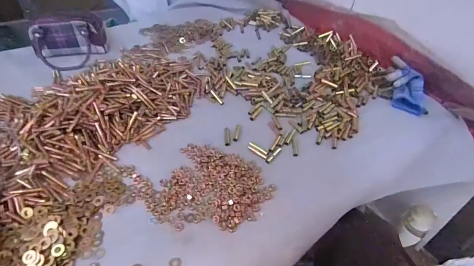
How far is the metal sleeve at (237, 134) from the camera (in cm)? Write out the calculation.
Edges: (239, 124), (235, 141)
Actual size ≈ 3.6 cm
Size in pixels = sqrt((239 - 235)^2 + (141 - 124)^2) = 17 px
Focal length ≈ 290 px
Depth = focal length * actual size / size in pixels = 290 * 3.6 / 17 = 61.4 cm
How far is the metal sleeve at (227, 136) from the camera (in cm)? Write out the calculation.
Edges: (226, 127), (227, 145)
Actual size ≈ 3.8 cm
Size in pixels = sqrt((227 - 226)^2 + (145 - 127)^2) = 18 px
Depth = focal length * actual size / size in pixels = 290 * 3.8 / 18 = 61.2 cm
